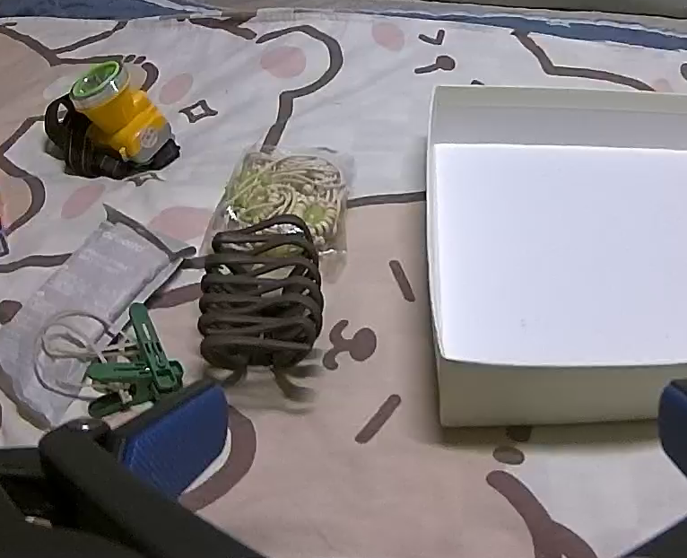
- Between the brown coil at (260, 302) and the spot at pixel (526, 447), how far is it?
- 146 millimetres
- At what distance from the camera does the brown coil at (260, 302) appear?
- 331 millimetres
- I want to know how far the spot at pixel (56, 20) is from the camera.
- 689 millimetres
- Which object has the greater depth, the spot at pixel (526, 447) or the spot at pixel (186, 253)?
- the spot at pixel (186, 253)
